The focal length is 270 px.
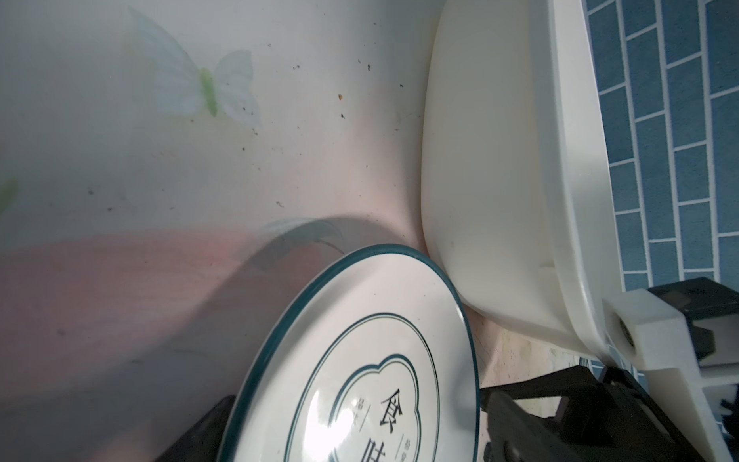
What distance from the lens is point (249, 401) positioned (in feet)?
0.268

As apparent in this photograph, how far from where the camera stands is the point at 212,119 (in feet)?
0.345

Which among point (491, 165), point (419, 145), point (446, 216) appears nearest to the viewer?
point (491, 165)

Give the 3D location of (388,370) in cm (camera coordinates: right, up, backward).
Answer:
(1.1, -7.6, -15.0)

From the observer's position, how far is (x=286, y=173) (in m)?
0.124

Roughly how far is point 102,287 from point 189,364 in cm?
3.4

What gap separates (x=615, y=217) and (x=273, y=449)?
70.9cm

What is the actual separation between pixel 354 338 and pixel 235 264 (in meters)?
0.065

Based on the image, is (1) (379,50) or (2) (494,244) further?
(1) (379,50)

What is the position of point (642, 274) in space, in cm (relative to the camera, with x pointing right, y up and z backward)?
(55.8, -8.4, -55.4)

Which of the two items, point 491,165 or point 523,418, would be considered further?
point 491,165

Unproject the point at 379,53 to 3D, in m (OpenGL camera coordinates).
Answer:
(0.006, 0.110, -0.184)

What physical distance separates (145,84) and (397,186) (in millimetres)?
131

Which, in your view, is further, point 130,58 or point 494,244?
point 494,244

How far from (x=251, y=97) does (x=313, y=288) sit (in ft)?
0.268

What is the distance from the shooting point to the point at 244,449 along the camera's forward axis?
7.9 centimetres

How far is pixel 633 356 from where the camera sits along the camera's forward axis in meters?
0.140

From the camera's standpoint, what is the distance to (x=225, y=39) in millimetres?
113

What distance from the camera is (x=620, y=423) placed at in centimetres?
16.0

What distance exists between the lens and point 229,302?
99 millimetres

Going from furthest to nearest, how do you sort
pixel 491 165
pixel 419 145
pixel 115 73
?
pixel 419 145 > pixel 491 165 > pixel 115 73

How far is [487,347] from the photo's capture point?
0.823 feet

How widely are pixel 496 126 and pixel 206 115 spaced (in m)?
0.130
